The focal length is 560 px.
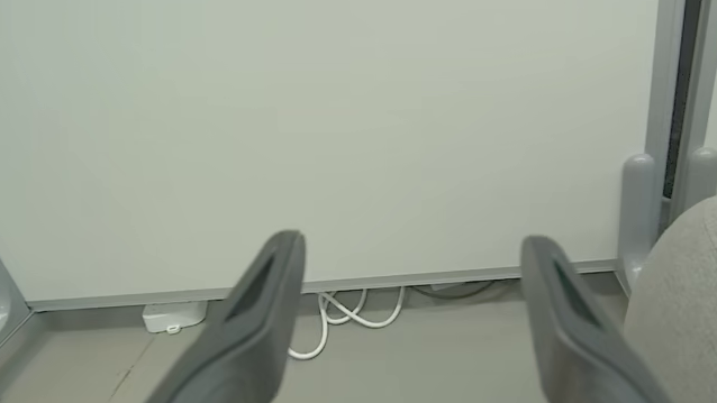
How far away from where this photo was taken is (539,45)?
61.8 centimetres

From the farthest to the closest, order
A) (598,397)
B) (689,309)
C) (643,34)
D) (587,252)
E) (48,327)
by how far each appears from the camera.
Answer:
(48,327) > (587,252) > (643,34) > (689,309) > (598,397)

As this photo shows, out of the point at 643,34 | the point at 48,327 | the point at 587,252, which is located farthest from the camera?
the point at 48,327

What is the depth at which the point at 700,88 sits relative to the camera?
0.615m

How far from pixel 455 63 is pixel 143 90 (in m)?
0.386

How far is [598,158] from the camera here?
0.675 metres

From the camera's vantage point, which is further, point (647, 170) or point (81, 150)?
point (81, 150)

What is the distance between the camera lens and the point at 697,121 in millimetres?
637

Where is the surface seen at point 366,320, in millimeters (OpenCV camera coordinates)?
(13, 185, 848)

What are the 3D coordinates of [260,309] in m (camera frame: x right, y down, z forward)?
(-0.015, 0.017, 0.087)

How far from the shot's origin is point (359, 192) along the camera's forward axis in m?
0.745

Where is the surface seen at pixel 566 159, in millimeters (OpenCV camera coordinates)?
(266, -54, 682)

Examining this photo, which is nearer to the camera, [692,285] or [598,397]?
[598,397]

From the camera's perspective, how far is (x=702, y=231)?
36.9cm

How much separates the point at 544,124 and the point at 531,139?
26 millimetres

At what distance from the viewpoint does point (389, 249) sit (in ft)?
2.570

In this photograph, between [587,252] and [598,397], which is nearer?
[598,397]

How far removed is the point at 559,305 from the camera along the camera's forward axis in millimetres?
82

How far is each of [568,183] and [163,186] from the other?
0.545m

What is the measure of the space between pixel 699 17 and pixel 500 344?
1.576 feet

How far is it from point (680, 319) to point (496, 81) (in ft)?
1.247

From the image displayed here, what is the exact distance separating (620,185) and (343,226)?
0.379 meters

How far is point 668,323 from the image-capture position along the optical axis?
13.95 inches
